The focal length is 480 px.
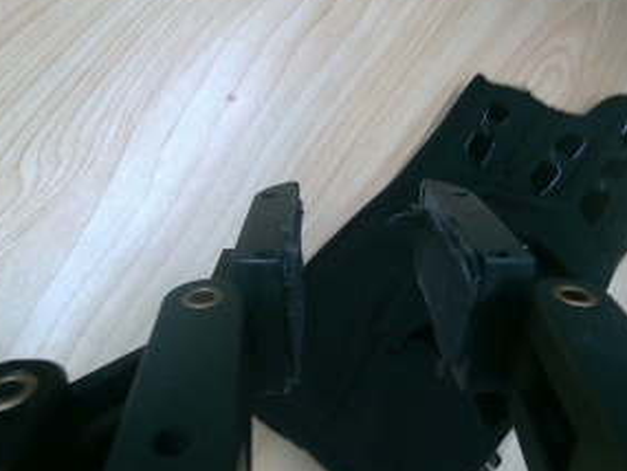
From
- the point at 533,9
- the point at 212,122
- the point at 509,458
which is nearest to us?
the point at 509,458

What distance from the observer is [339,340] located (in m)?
0.174

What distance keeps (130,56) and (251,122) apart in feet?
0.215

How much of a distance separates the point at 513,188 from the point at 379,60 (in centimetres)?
9.0

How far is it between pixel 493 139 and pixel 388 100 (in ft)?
0.173

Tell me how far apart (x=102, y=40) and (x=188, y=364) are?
0.690ft

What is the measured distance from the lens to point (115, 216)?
0.199 m

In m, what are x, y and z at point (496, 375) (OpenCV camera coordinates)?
(0.033, 0.025, 0.084)

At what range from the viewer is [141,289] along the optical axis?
19.1 centimetres

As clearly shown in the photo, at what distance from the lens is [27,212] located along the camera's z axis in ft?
0.646

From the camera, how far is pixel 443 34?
0.787 ft

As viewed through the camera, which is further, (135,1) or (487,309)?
(135,1)

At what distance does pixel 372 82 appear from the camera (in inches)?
8.97

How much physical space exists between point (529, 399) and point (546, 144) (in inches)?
6.42

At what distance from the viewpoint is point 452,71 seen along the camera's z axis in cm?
23.3

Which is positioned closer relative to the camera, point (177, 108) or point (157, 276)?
point (157, 276)

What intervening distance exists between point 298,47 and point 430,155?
85 millimetres

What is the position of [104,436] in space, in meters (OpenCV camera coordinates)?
(-0.028, 0.027, 0.065)

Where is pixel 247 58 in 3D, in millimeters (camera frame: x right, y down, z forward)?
(-31, -84, 227)

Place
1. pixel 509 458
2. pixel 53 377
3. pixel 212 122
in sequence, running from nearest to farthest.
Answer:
pixel 53 377 → pixel 509 458 → pixel 212 122

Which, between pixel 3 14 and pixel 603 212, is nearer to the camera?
pixel 603 212

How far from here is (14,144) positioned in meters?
0.205

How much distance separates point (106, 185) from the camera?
20.3cm
